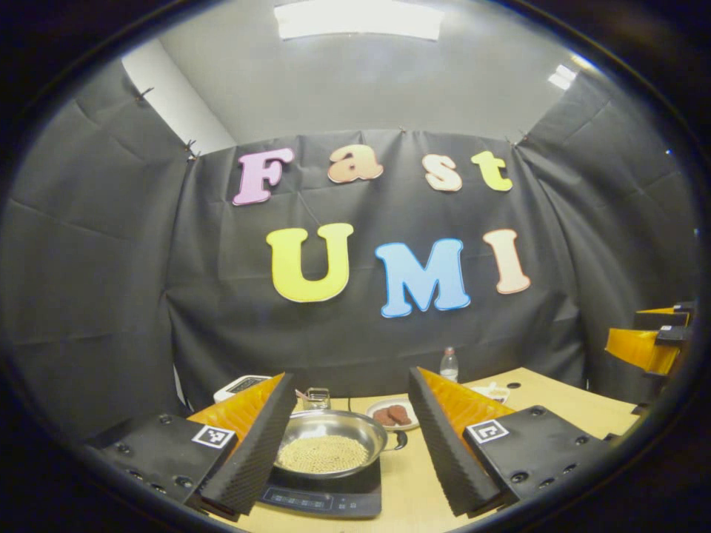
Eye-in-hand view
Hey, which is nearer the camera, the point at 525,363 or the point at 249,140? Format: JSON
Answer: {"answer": "point at 525,363"}
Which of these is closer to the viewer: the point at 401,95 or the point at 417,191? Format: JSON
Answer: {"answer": "point at 417,191"}
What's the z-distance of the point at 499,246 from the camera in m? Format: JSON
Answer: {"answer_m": 0.955}
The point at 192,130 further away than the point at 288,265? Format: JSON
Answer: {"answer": true}
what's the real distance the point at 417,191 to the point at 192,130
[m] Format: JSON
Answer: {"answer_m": 2.131}
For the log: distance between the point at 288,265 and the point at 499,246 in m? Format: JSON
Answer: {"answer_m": 0.944}
